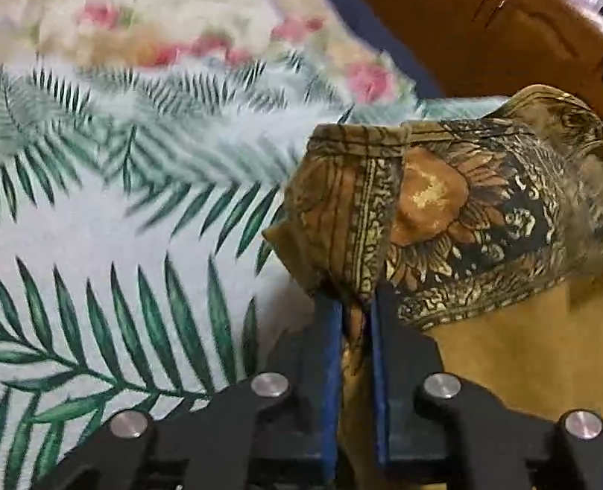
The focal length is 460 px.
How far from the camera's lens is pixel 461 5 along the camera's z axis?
1280 mm

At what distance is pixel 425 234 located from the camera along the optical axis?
121 mm

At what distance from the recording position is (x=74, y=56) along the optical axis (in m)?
0.60

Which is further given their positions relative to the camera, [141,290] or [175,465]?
[141,290]

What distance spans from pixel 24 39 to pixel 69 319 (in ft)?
2.17

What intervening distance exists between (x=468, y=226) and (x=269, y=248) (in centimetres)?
10.6

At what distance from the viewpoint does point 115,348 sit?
6.31 inches

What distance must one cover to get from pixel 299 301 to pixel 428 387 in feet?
0.41

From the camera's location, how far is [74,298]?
6.47 inches

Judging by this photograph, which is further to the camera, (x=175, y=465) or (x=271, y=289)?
(x=271, y=289)

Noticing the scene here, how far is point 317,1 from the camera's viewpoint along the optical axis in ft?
3.22

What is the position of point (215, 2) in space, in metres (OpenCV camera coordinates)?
(-0.188, -0.484, 0.831)

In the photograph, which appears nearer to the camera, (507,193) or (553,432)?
(553,432)

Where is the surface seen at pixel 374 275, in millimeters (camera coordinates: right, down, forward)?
(17, 7, 107)

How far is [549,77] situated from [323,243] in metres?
1.29

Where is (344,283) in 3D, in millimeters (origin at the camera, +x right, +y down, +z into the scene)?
(10, 9, 107)

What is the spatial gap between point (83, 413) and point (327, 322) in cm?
10.3

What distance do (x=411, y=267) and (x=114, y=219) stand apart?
0.434 ft

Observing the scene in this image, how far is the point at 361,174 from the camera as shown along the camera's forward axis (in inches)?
4.44

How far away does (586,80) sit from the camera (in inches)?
39.75

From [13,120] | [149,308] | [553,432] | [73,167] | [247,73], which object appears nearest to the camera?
[553,432]

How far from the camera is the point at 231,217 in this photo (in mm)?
212

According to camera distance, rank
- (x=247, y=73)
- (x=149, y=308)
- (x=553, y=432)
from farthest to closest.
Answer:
1. (x=247, y=73)
2. (x=149, y=308)
3. (x=553, y=432)
